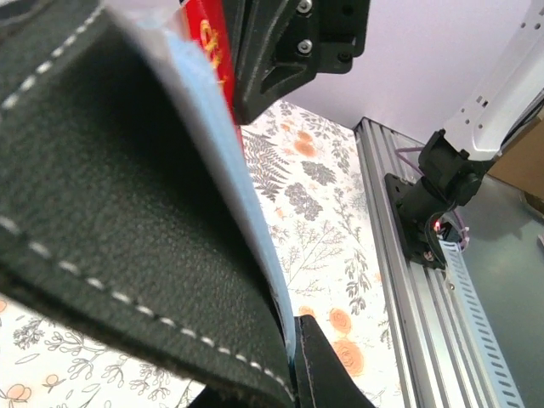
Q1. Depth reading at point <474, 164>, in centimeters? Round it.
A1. 47 centimeters.

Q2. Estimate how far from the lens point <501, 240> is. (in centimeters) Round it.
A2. 67 centimeters.

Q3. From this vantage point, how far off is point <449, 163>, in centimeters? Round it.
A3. 49 centimeters.

